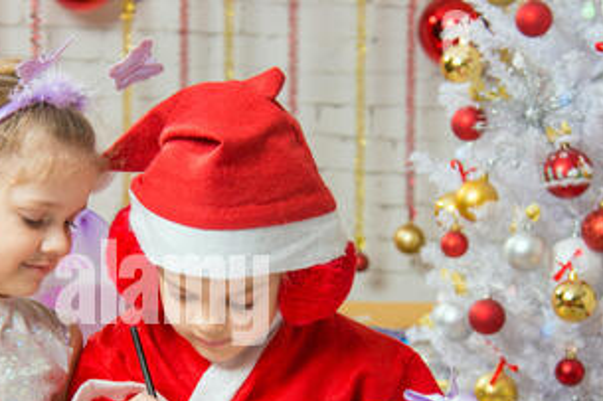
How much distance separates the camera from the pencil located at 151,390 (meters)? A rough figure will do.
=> Roughly 1.51 m
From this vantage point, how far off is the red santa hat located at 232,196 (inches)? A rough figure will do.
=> Roughly 57 in
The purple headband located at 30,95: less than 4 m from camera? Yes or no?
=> Yes
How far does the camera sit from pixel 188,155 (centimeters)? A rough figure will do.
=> Roughly 147 cm
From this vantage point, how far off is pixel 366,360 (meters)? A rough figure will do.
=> Roughly 1.56 m
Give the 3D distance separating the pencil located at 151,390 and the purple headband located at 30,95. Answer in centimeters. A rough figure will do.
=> Roughly 34 cm
